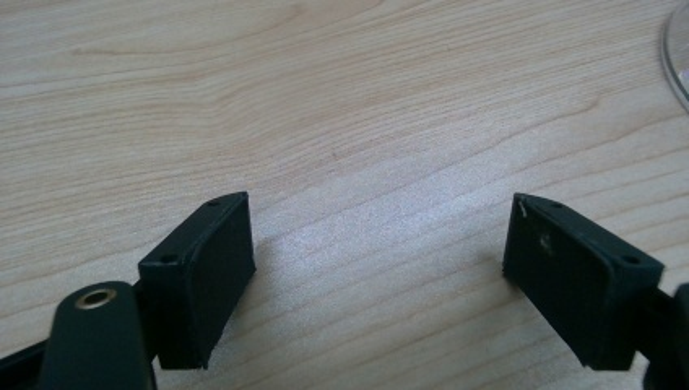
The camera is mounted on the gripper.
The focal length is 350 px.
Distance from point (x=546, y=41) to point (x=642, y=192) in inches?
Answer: 3.0
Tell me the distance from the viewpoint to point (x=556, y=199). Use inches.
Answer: 4.5
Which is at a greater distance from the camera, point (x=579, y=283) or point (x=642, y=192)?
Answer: point (x=642, y=192)
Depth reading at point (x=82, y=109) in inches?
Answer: 5.2
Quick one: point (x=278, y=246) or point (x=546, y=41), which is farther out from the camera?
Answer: point (x=546, y=41)
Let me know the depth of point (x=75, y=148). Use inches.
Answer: 4.9
